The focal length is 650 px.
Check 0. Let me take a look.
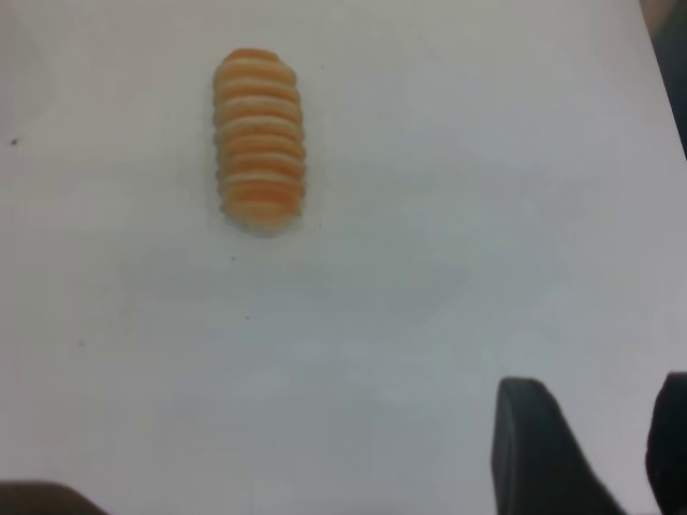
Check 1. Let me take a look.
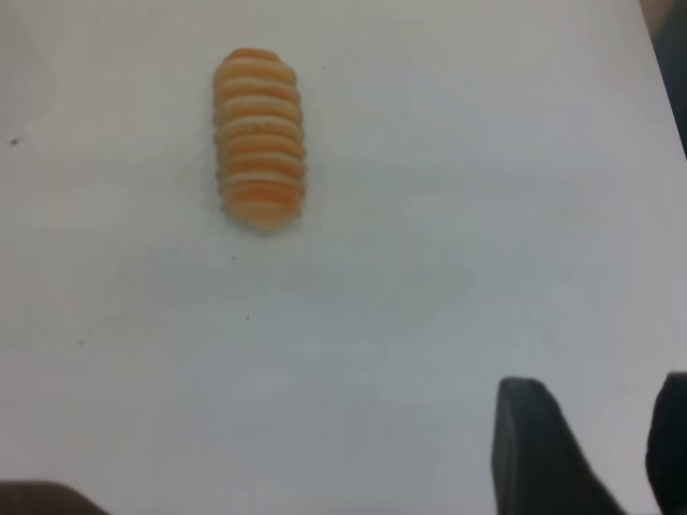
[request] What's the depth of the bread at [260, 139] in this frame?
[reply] Roughly 447 mm
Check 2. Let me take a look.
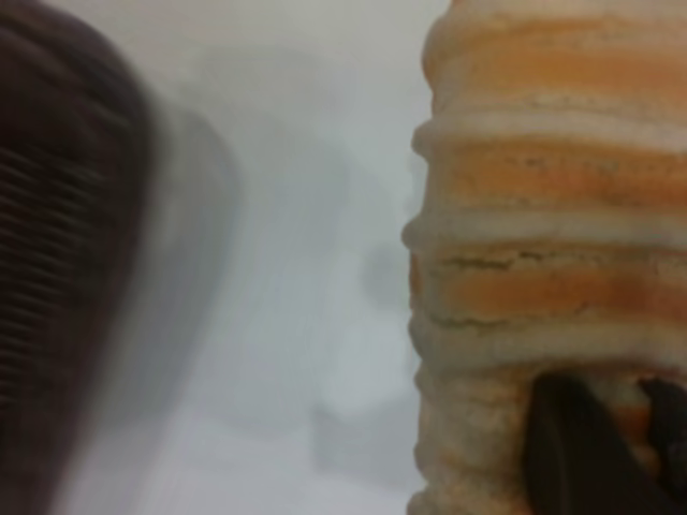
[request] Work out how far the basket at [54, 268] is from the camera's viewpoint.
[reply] Roughly 268 mm
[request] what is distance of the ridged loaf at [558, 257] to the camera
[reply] Roughly 108 mm
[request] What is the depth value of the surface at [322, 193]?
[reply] Roughly 268 mm
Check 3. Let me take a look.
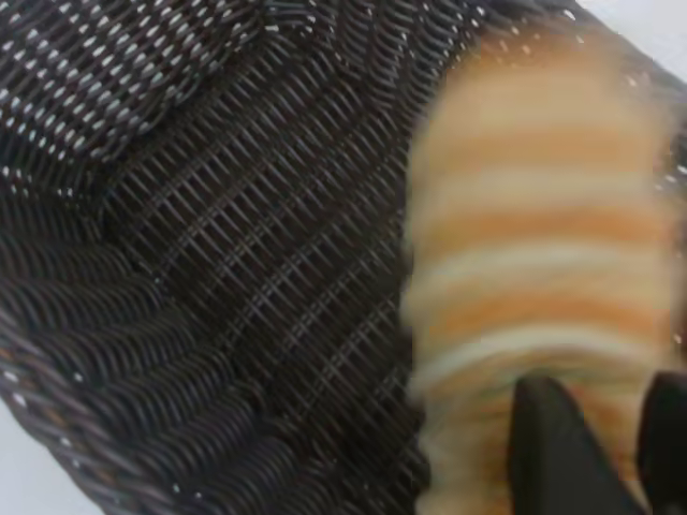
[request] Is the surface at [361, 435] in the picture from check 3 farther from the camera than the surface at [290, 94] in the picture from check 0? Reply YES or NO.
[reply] NO
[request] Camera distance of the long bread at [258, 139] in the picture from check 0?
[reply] Roughly 447 mm
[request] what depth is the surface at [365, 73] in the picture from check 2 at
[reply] Roughly 268 mm
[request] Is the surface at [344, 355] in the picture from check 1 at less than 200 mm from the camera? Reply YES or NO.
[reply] NO
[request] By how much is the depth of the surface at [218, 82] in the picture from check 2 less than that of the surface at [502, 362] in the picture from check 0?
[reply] 163 mm
